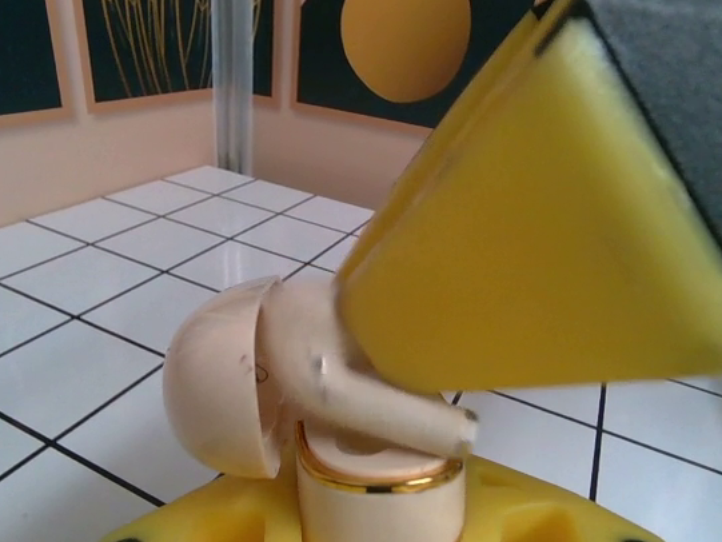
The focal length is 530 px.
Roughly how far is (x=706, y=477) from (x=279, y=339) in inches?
15.22

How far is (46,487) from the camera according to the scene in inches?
11.04

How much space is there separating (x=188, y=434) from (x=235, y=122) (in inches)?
32.11

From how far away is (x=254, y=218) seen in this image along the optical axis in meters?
0.65

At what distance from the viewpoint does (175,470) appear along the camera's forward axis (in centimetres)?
30.0

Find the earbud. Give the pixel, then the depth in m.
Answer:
(366, 395), 0.062 m

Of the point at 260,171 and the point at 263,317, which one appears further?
the point at 260,171

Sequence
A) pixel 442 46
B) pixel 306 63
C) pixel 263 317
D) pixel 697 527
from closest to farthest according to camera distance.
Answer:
pixel 263 317, pixel 697 527, pixel 442 46, pixel 306 63

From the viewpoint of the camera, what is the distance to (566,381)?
53 mm

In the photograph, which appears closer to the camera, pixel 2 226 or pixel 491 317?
pixel 491 317

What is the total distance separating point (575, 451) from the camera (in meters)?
0.35

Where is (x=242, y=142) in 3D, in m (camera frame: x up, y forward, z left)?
(0.201, 0.834, 0.186)

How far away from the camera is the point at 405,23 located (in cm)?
68.3

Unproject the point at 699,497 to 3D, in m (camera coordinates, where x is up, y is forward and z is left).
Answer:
(-0.142, 0.323, -0.214)

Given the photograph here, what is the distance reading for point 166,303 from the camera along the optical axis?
0.46 m

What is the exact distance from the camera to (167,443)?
31.8cm

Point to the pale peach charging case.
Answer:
(373, 515)

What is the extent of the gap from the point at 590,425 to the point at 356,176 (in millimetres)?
509
